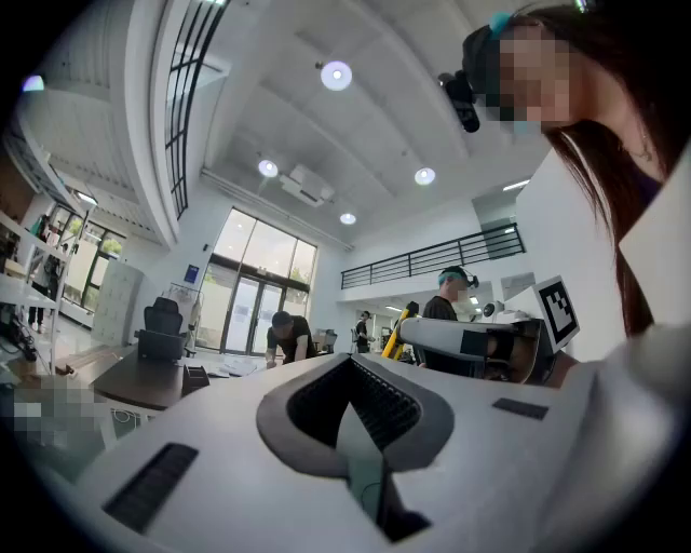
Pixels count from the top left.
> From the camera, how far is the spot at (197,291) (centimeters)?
313.2 cm.
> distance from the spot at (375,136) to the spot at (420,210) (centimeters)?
267.5 cm.
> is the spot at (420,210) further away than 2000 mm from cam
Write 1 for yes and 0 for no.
1
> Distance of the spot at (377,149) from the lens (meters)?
3.912 m.
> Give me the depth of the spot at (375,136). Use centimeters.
356.5 cm.
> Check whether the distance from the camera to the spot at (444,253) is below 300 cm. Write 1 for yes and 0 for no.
0
